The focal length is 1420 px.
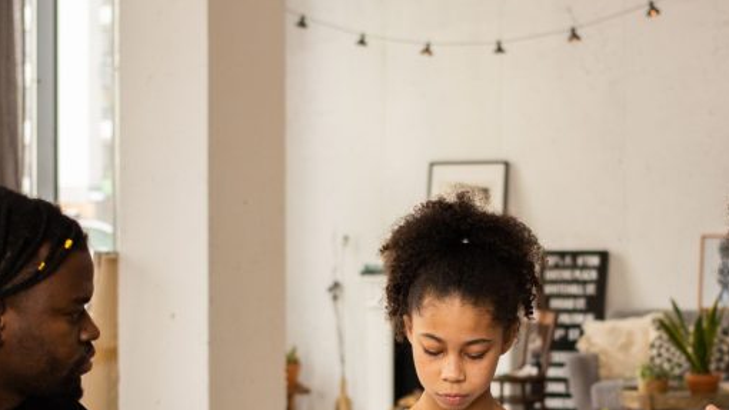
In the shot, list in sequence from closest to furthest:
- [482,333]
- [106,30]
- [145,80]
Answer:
1. [482,333]
2. [145,80]
3. [106,30]

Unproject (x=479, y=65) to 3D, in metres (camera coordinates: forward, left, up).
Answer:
(9.10, -0.73, 0.89)

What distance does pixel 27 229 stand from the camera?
1.56 meters

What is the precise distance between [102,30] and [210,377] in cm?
394

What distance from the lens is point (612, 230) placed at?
8650mm

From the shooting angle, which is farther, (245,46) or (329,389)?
(329,389)

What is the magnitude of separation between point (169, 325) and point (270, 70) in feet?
3.21

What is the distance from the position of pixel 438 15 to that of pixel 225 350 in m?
4.81

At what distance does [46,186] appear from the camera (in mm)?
7844

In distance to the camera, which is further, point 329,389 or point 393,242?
point 329,389

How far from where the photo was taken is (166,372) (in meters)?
4.82

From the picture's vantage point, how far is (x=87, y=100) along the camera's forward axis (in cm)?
816

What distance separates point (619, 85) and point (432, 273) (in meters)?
6.72

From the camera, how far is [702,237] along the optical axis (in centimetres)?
834

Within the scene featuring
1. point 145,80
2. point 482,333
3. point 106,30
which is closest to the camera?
point 482,333

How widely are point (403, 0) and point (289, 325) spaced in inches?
88.8

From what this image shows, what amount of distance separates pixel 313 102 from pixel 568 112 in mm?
1785

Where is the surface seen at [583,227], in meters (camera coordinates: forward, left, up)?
(8.73, -1.35, -0.14)

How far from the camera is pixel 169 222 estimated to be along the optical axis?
15.9 feet

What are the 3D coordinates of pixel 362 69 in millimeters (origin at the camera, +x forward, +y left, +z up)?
(9467, 11, 892)

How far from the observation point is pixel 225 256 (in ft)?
16.0

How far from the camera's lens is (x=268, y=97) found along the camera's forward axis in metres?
5.10

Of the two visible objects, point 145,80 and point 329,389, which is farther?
point 329,389
